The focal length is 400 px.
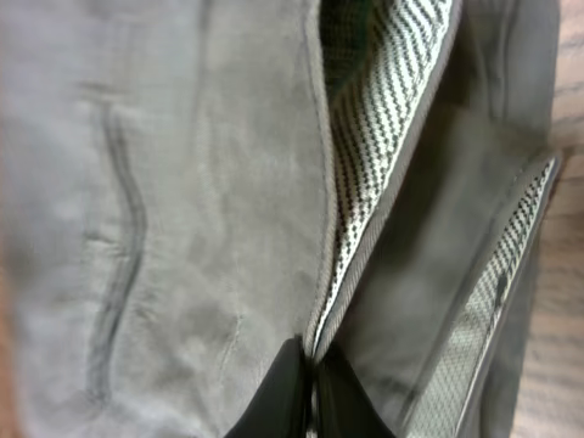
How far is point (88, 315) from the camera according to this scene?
0.868 ft

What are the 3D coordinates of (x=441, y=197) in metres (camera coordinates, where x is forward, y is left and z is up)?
(0.124, -0.048, 0.007)

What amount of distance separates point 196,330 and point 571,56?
0.191 meters

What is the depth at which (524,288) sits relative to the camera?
0.389 feet

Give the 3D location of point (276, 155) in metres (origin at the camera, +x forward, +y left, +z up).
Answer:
(0.159, 0.006, 0.026)

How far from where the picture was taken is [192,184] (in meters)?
0.188

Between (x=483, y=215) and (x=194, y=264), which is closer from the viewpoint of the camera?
(x=483, y=215)

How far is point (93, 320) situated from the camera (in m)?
0.262

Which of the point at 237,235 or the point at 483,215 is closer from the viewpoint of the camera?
the point at 483,215

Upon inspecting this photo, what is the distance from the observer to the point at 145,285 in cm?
22.3

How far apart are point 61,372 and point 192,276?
180 mm

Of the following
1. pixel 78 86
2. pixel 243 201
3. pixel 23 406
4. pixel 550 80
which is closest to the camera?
pixel 550 80

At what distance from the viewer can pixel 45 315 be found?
0.981 feet

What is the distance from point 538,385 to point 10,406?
427 millimetres

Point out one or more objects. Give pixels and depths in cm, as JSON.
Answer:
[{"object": "shorts", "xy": [168, 183], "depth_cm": 19.7}]

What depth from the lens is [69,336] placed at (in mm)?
283

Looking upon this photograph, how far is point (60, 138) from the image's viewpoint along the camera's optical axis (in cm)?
24.9

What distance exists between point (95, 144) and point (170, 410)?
158mm
